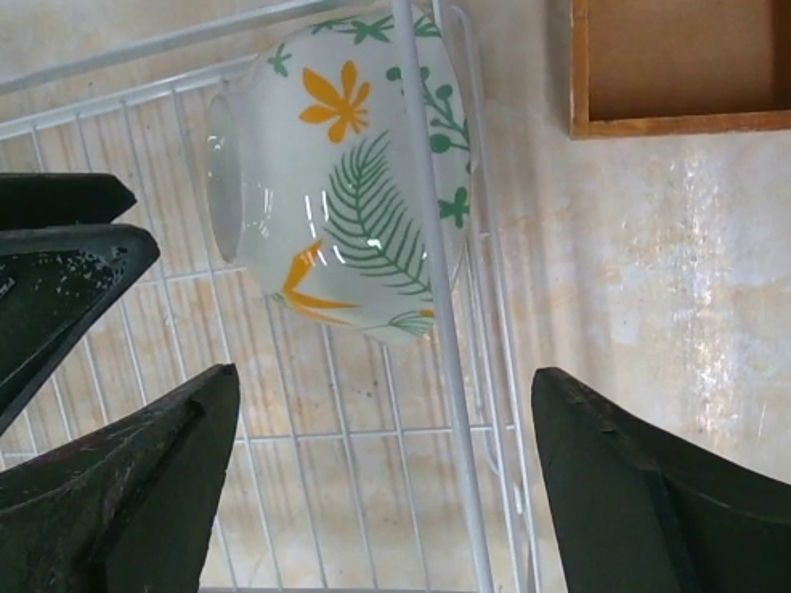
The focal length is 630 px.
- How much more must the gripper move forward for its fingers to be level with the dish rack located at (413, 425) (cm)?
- 7.8 cm
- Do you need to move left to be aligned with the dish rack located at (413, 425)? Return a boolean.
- False
